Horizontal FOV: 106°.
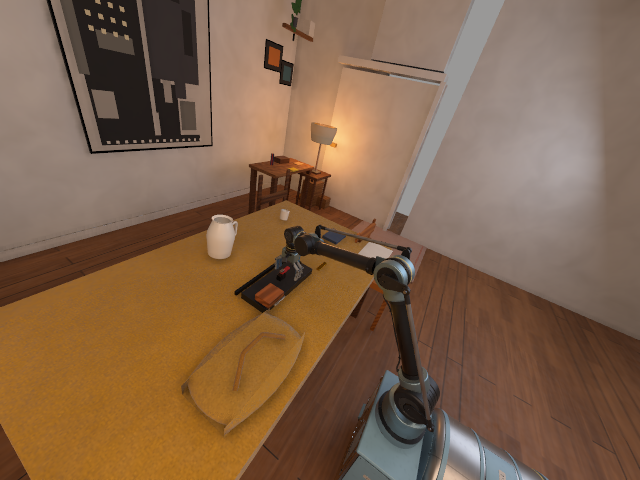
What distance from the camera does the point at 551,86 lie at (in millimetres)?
2527

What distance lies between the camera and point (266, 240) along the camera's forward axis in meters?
1.686

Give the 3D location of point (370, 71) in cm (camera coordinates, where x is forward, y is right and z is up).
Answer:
(332.1, 70.0, 233.6)

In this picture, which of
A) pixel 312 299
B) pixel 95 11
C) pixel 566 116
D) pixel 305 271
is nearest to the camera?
pixel 312 299

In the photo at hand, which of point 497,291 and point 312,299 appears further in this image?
point 497,291

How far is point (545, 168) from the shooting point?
2.778 metres

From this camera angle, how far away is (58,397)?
2.418ft

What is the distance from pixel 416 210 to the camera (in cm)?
368.1

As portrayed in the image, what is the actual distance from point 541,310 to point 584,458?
1.789 meters

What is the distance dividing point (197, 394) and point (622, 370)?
390.7 centimetres

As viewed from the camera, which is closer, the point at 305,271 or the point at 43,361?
the point at 43,361

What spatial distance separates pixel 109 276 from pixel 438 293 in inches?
118.46

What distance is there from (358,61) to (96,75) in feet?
9.445

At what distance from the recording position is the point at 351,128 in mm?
3663

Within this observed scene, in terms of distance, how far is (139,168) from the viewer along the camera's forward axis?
101.60 inches

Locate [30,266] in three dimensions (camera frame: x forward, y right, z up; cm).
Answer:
(201.2, -243.1, -22.2)

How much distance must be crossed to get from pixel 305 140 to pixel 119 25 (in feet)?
8.657

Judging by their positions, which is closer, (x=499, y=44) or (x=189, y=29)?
(x=189, y=29)

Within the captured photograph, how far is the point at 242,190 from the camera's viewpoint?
4011 millimetres

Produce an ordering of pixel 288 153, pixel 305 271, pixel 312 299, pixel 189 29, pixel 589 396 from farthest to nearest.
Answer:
pixel 288 153 → pixel 189 29 → pixel 589 396 → pixel 305 271 → pixel 312 299

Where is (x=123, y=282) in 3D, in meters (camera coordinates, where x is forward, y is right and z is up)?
(1.141, -0.936, -0.202)

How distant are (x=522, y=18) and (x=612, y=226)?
2.440 metres

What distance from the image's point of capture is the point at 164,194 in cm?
293.4
